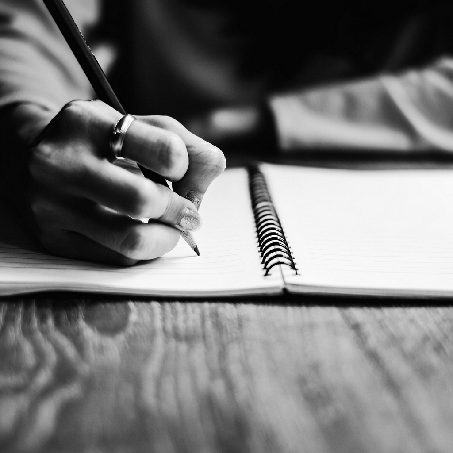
Input: What's the biggest dimension of the silver ring at (120, 136)?
Output: I'd put the silver ring at (120, 136) at 20 millimetres.
Input: Based on this photo, what's the distance between the notebook spine at (267, 225) and the silver ring at (120, 136)?
Output: Around 86 millimetres.
Input: Give the depth of the silver ring at (120, 136) relative to the camera.
Output: Maybe 278 millimetres.
